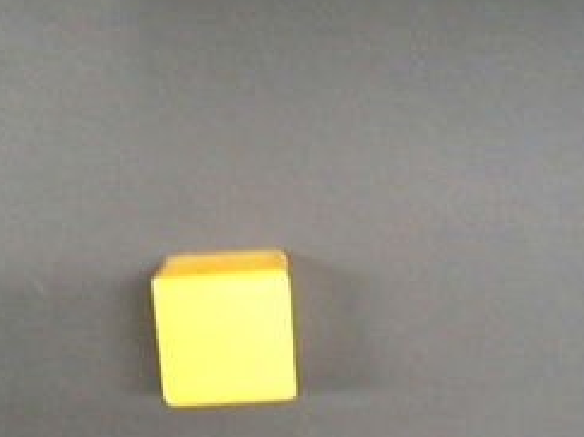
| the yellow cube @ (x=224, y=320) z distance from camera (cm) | 34.9 |
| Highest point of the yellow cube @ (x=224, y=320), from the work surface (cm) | 5.1 |
